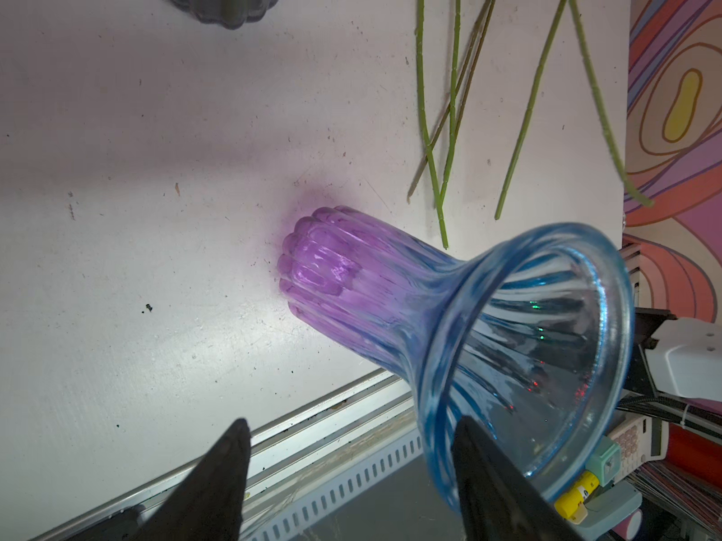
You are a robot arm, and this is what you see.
<question>what's the real distance point (x=93, y=201) to point (x=252, y=65)
[m] Roughly is fine. Number only.</question>
<answer>0.16</answer>
<question>what's the real distance point (x=87, y=143) to point (x=230, y=274)
[m] Roughly is fine. Number only.</question>
<answer>0.13</answer>
<question>what's the real distance point (x=91, y=412) to point (x=560, y=141)
[m] Roughly is fine. Number only.</question>
<answer>0.60</answer>
<question>What's the z-distance of point (x=560, y=141) from the camera in m? Roughly is fine. Number only.</question>
<answer>0.43</answer>
<question>Compute the depth of point (x=230, y=274) in camera coordinates. [m] Roughly is fine. Number only.</question>
<answer>0.26</answer>
<question>What's the additional depth of point (x=334, y=413) compared with point (x=252, y=65) in m? Roughly is fine. Number only.</question>
<answer>0.09</answer>
<question>Say the depth of point (x=87, y=143). [m] Roughly is fine. Number only.</question>
<answer>0.20</answer>
